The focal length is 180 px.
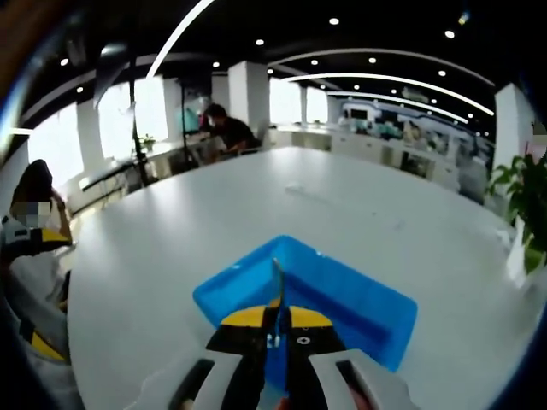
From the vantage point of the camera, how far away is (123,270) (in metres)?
0.21

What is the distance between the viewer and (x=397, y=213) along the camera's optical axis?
35.5 centimetres

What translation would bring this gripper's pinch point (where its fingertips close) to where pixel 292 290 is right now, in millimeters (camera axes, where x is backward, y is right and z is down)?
(-72, 15, 22)

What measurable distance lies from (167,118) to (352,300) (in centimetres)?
455.1

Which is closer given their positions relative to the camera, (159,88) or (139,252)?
(139,252)

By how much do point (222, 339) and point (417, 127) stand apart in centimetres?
524.7

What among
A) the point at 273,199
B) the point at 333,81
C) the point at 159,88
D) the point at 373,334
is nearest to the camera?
the point at 373,334

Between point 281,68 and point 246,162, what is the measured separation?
4126 mm

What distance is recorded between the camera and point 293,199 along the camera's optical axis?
1.361 feet

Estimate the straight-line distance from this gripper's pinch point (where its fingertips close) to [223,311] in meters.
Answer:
0.07

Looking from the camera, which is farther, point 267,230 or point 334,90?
point 334,90

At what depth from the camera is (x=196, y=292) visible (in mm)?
135

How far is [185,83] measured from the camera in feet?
3.85

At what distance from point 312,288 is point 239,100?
155.07 inches

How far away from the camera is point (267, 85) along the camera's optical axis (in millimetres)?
3164

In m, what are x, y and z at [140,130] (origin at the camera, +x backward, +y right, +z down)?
(-2.738, -2.903, -1.886)

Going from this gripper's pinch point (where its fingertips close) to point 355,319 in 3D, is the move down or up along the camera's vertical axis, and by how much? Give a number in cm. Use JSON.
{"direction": "down", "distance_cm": 4.5}

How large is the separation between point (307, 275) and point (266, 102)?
161.52 inches

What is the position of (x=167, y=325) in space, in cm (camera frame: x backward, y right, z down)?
(-14.8, -12.0, 11.9)

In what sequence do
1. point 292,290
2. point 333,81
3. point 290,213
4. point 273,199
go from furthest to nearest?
point 333,81 > point 273,199 > point 290,213 > point 292,290

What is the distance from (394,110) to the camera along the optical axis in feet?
11.76

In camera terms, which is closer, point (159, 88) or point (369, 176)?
point (369, 176)

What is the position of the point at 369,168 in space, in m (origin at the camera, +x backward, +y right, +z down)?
(-0.682, 0.400, -0.211)

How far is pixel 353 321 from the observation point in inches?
6.08

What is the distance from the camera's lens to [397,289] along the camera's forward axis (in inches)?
7.30

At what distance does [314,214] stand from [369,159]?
2.17m

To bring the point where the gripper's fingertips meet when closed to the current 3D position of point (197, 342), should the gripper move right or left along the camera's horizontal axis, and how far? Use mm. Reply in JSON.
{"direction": "left", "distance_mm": 82}
